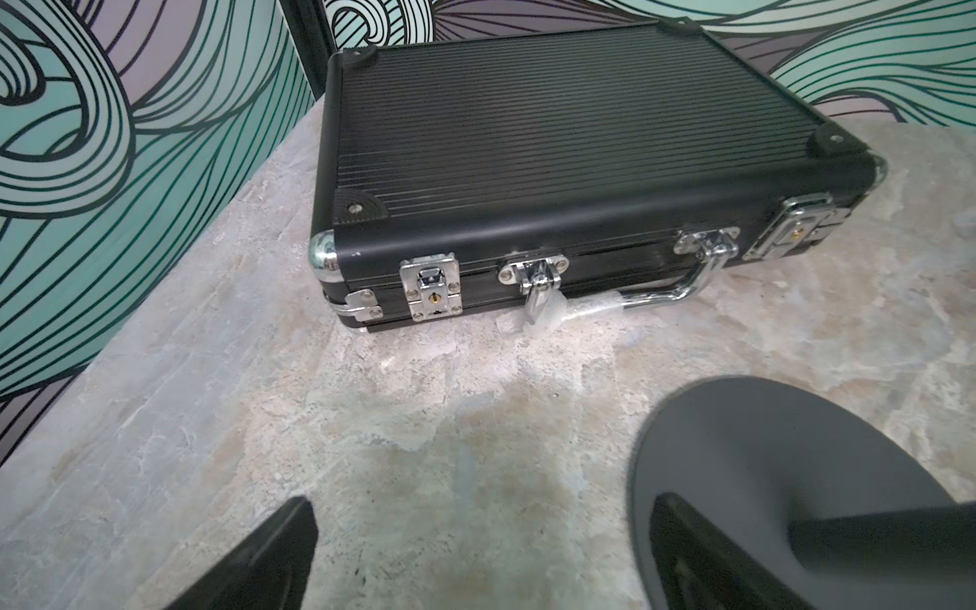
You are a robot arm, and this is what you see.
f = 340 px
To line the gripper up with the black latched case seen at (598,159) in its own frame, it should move 6.3 cm right and 7.3 cm up.
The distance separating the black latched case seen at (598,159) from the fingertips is 16.7 cm.
